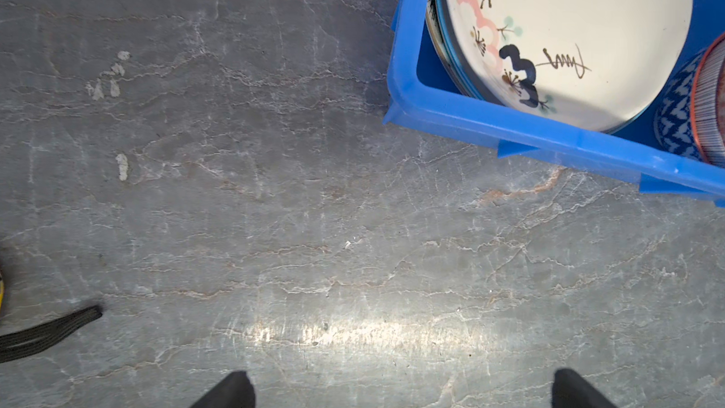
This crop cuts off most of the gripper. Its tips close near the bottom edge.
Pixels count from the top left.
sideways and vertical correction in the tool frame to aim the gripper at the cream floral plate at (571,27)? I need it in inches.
5.3 inches to the right, then 4.1 inches up
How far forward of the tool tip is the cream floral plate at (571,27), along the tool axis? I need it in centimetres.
20.2 centimetres
